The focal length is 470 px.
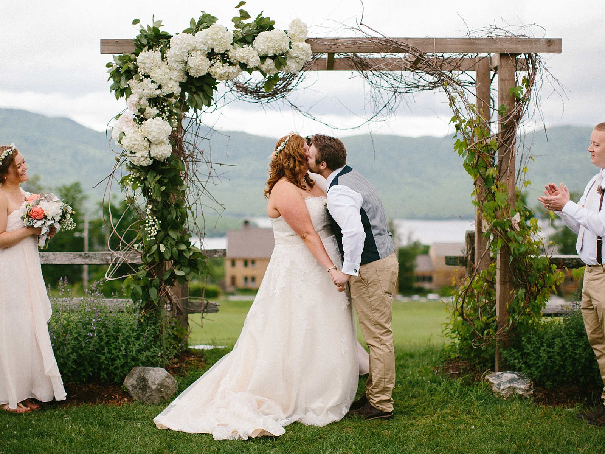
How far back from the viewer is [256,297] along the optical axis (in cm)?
381

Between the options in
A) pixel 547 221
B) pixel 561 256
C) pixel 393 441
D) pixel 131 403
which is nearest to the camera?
pixel 393 441

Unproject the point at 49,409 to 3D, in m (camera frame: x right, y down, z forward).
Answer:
(-2.04, 1.47, 3.78)

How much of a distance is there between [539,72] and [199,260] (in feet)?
11.6

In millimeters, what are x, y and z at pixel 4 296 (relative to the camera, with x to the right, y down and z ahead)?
(-2354, 552, 3719)

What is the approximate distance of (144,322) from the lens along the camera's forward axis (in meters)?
4.45

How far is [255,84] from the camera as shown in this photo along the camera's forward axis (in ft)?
15.5

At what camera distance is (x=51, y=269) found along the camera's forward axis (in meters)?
48.9

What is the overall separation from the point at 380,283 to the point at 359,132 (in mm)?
2227

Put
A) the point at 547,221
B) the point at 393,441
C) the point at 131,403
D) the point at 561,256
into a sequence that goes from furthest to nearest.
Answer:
the point at 547,221
the point at 561,256
the point at 131,403
the point at 393,441

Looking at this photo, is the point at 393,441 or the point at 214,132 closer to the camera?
the point at 393,441

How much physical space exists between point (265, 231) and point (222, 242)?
18828mm

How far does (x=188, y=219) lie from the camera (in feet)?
14.9

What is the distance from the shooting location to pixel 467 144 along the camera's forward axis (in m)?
4.21

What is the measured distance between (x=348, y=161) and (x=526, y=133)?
68.9 inches

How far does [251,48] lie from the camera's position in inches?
162

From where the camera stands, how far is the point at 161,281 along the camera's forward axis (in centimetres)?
446

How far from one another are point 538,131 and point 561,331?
182cm

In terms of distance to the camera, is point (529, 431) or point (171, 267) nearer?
point (529, 431)

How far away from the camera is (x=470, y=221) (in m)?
4.27

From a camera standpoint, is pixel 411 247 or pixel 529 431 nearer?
pixel 529 431

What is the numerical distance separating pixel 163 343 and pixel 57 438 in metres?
1.37

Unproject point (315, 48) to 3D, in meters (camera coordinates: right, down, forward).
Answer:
(0.12, -1.62, 4.22)
